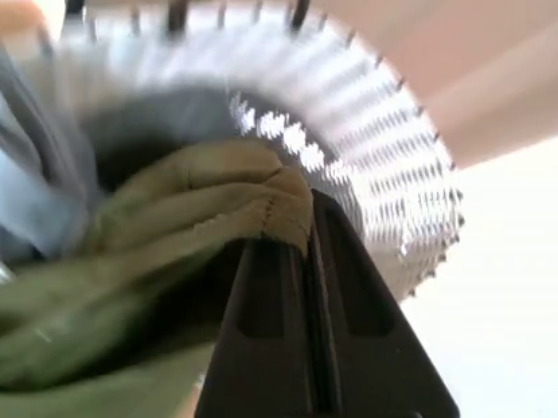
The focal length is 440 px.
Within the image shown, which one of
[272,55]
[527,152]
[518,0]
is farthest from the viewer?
[527,152]

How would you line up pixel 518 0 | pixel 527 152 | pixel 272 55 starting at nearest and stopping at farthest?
pixel 272 55
pixel 518 0
pixel 527 152

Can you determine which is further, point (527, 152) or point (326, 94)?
point (527, 152)

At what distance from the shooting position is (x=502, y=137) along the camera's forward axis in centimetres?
75.9

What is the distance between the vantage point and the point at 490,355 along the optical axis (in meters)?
0.718

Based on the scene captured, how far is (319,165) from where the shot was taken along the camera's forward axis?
0.599m

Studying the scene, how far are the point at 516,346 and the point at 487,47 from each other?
17.97 inches

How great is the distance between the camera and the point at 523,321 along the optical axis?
691 mm

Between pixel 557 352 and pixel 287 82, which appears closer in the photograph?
pixel 287 82

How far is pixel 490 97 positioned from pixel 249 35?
495mm

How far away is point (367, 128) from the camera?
1.746ft

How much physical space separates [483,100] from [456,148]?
0.392ft

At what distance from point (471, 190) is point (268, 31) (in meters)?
0.584

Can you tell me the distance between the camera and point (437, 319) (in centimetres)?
81.5

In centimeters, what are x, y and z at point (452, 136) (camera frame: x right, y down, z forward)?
(31.8, -13.3, 81.4)

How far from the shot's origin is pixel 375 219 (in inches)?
23.21

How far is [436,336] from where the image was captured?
31.64 inches

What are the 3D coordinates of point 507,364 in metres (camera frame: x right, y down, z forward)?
(0.361, 0.247, 0.691)

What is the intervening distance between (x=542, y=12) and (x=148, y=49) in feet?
1.674

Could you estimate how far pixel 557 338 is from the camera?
25.50 inches

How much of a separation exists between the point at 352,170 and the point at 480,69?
0.919 ft

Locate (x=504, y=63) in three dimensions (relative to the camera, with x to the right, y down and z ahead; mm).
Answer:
(334, -214, 657)

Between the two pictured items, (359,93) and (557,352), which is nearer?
(359,93)
